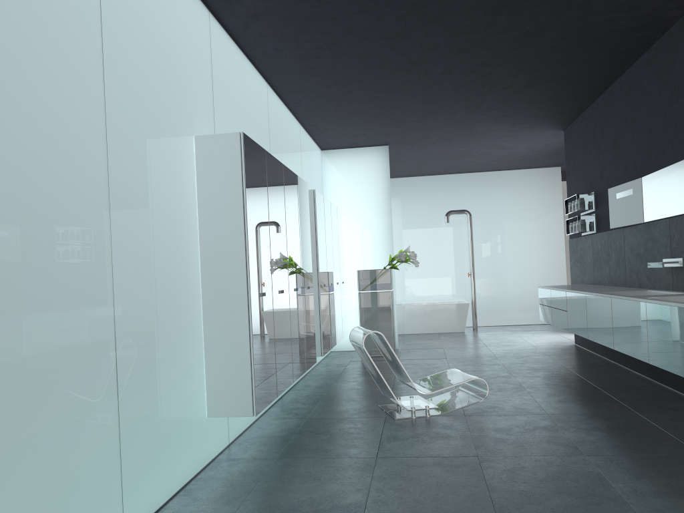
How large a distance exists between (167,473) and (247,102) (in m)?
3.89

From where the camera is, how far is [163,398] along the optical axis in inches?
153

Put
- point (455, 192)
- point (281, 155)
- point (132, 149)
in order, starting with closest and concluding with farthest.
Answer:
1. point (132, 149)
2. point (281, 155)
3. point (455, 192)

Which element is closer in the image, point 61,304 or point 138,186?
point 61,304

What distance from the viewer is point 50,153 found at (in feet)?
9.19

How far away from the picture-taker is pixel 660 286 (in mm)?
6608

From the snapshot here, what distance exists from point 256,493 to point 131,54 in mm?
2928

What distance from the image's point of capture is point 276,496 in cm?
386

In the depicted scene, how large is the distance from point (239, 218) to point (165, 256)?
0.77 meters

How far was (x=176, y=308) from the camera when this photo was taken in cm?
416

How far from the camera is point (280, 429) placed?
558 cm

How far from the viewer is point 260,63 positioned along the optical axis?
6.51 meters

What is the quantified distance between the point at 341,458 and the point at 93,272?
244cm

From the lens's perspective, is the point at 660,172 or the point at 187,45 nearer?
the point at 187,45

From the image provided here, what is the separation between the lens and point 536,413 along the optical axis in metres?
5.69

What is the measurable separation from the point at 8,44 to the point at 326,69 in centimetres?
464

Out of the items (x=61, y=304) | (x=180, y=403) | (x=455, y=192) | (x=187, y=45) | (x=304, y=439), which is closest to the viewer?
(x=61, y=304)

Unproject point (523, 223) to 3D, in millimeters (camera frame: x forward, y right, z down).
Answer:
(14340, 4391, -1113)

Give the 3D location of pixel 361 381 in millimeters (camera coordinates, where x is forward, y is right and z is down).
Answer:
(7896, 254, 1489)

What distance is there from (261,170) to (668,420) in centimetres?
420

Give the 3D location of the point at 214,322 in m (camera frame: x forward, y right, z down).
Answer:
(4.63, -0.99, 0.41)

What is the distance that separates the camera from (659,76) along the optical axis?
21.0 ft

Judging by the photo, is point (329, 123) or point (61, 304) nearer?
point (61, 304)
